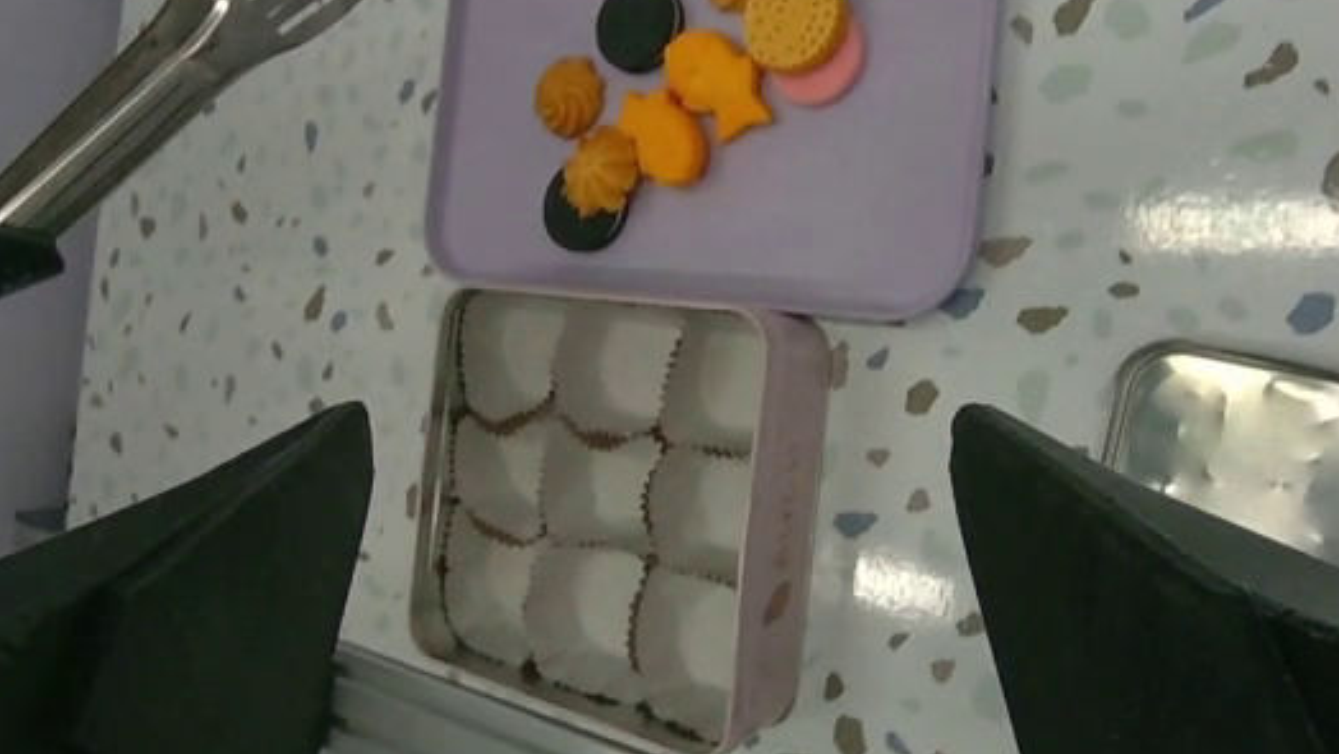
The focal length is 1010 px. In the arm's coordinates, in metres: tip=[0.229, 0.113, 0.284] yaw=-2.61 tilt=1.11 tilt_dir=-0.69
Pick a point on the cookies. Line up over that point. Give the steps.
Cookies: pixel (688, 100)
Where the gripper would land: (1083, 425)
Gap right in the image ≈ -0.162 m
Gap up in the image ≈ 0.149 m
Image right, in the arm's axes = (cos(yaw), sin(yaw)) = (cos(-2.61), sin(-2.61)) = (-0.862, -0.507)
Image up, in the arm's axes = (-sin(yaw), cos(yaw)) = (0.507, -0.862)
Move = gap right × image right + gap up × image up = -0.162 × (-0.862, -0.507) + 0.149 × (0.507, -0.862) = (0.215, -0.046) m
Target = tip + move = (0.229, 0.113) + (0.215, -0.046) = (0.444, 0.067) m
Distance to move = √(0.215² + (-0.046)²) = 0.220 m
Lined up before the move (within 0.02 m)? 0.220 ≥ 0.02, so no
